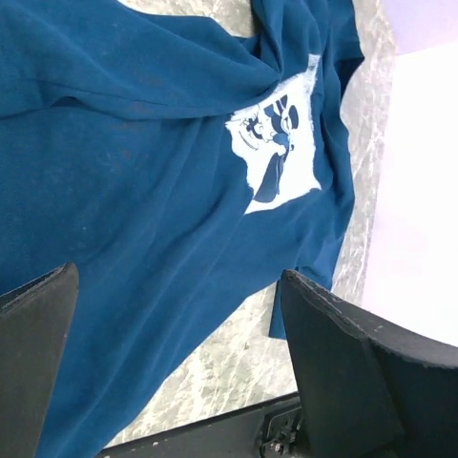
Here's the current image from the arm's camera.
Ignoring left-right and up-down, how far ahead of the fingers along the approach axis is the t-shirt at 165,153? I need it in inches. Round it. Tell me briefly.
6 inches along the approach axis.
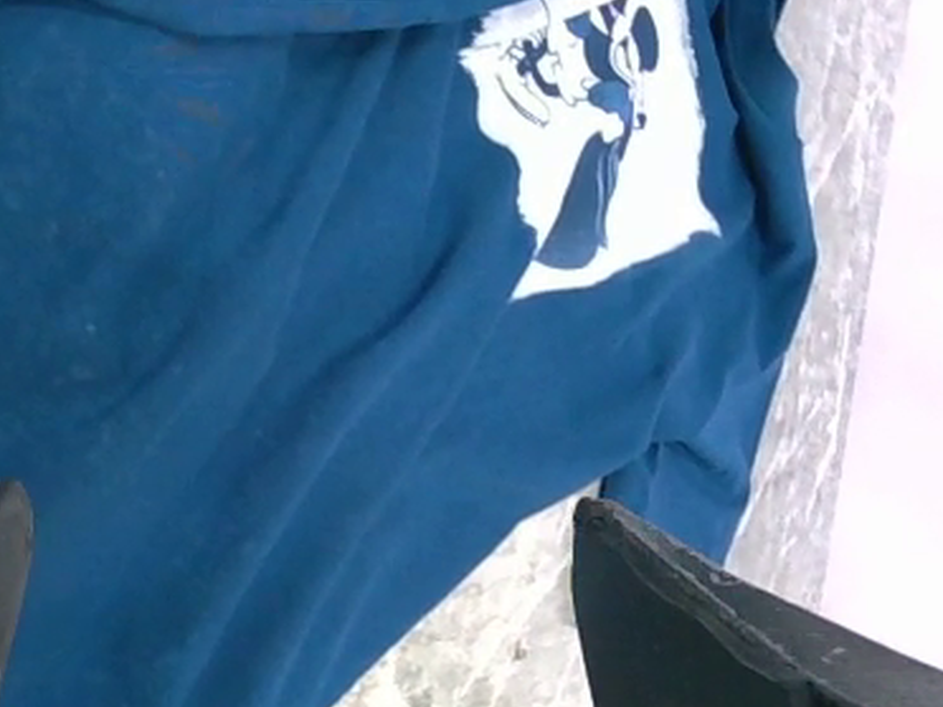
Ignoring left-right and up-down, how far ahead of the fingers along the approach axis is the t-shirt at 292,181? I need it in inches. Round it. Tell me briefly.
6 inches along the approach axis.
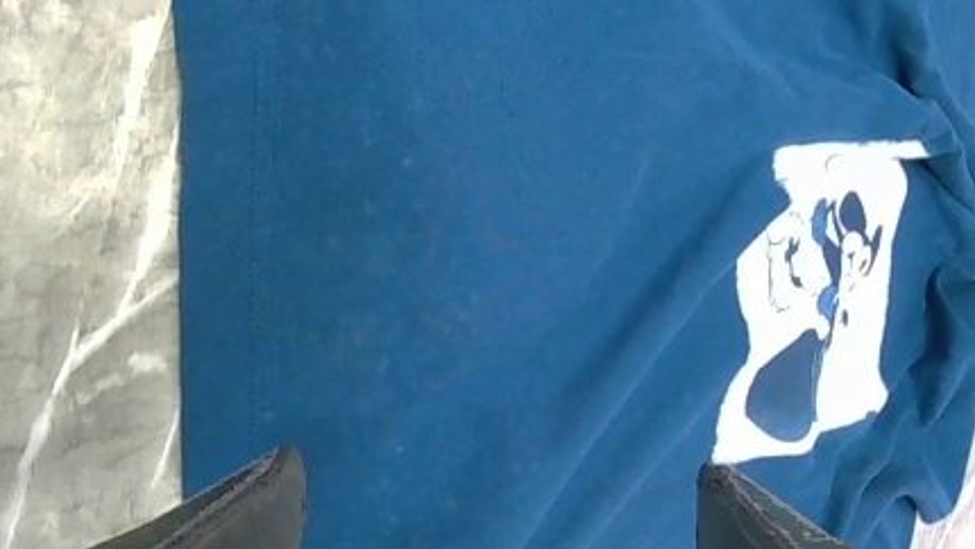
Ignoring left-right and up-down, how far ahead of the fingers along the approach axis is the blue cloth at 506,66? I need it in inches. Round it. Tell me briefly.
6 inches along the approach axis.
